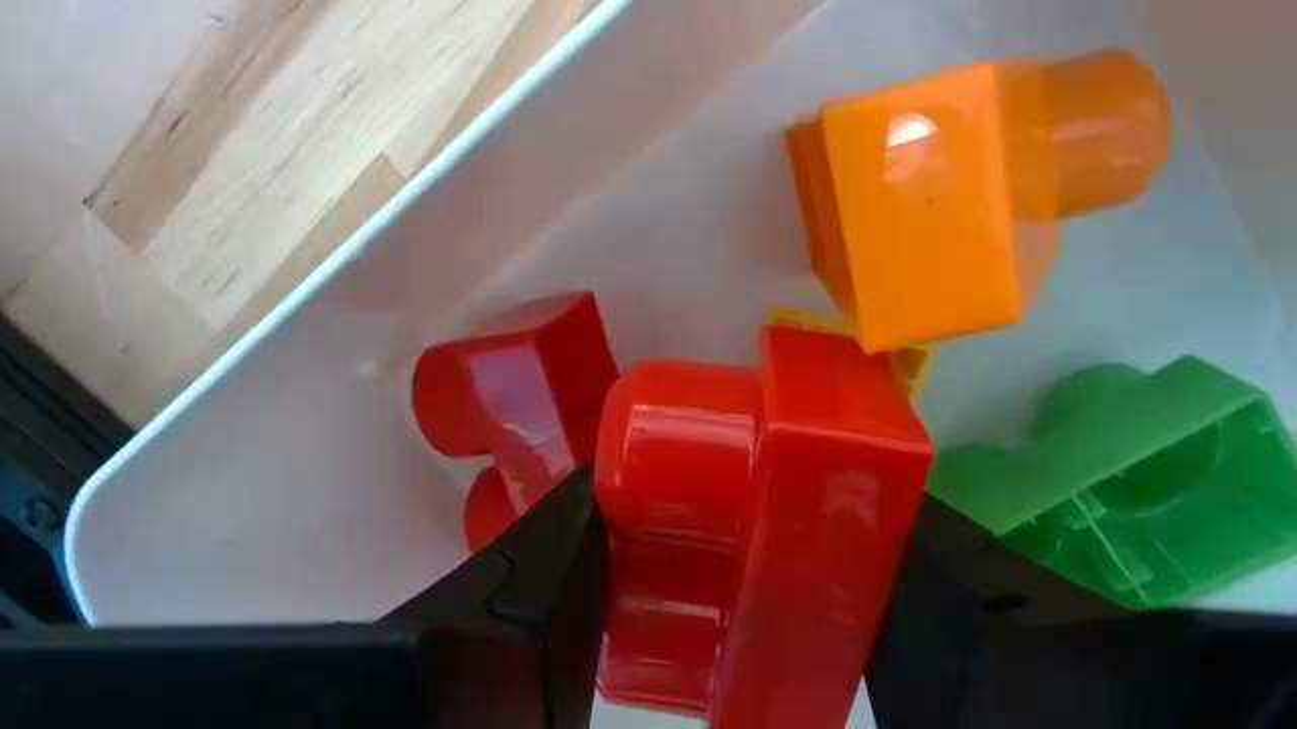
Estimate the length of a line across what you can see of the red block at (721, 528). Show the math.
Real span: about 3.6 cm
Opposite edges: (608, 528), (908, 528)
Span in pixels = 908 - 608 = 300 px
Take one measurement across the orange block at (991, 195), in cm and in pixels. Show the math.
Real span: about 3.0 cm
Opposite edges: (965, 67), (1018, 320)
Span in pixels = sqrt((1018 - 965)^2 + (320 - 67)^2) = 258 px
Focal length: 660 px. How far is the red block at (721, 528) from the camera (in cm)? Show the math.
Distance from the camera = focal length * real span / span in pixels = 660 * 3.6 / 300 = 7.9 cm
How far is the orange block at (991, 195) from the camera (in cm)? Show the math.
Distance from the camera = focal length * real span / span in pixels = 660 * 3.0 / 258 = 7.7 cm
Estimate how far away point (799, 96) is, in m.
0.13
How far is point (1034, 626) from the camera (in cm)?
5.6
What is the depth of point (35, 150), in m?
0.16
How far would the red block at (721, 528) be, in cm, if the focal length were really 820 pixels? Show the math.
Distance from the camera = focal length * real span / span in pixels = 820 * 3.6 / 300 = 9.8 cm
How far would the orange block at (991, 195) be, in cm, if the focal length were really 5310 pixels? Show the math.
Distance from the camera = focal length * real span / span in pixels = 5310 * 3.0 / 258 = 61.7 cm
